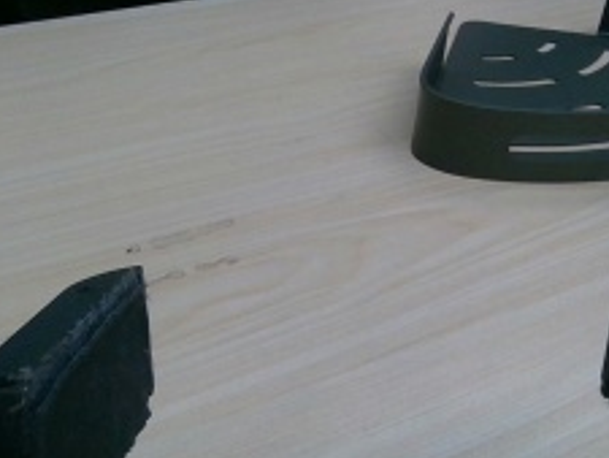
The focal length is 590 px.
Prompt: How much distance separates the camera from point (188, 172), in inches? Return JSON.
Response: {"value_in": 12.5}

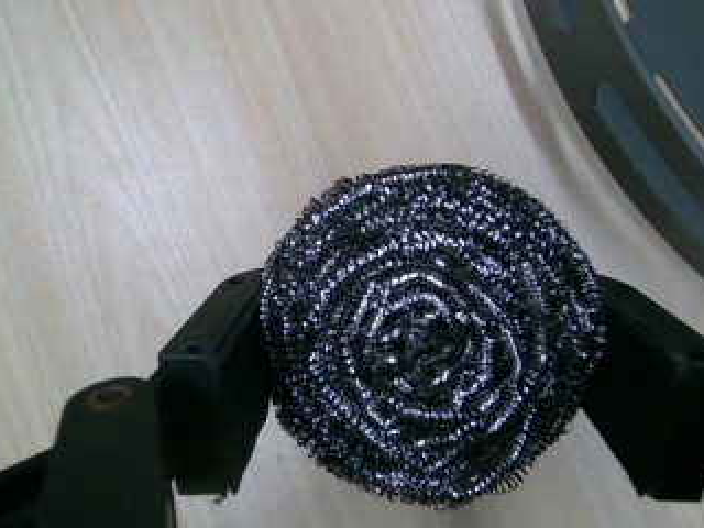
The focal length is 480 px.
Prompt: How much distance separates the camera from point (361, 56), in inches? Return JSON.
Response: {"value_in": 6.6}

